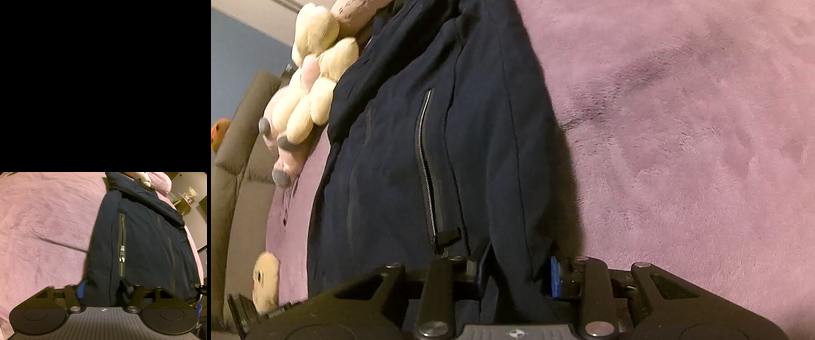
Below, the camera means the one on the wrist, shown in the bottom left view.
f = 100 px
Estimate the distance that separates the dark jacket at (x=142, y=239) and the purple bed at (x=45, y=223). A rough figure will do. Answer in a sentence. The actual distance between the dark jacket at (x=142, y=239) and the purple bed at (x=45, y=223) is close to 23 centimeters.
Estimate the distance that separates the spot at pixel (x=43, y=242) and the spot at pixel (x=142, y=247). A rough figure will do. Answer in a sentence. The actual distance between the spot at pixel (x=43, y=242) and the spot at pixel (x=142, y=247) is close to 22 centimeters.
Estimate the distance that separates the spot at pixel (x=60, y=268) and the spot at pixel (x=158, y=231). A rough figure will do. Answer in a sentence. The actual distance between the spot at pixel (x=60, y=268) and the spot at pixel (x=158, y=231) is close to 31 centimeters.
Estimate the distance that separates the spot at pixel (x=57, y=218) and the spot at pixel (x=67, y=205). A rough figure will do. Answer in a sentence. The actual distance between the spot at pixel (x=57, y=218) and the spot at pixel (x=67, y=205) is close to 6 centimeters.
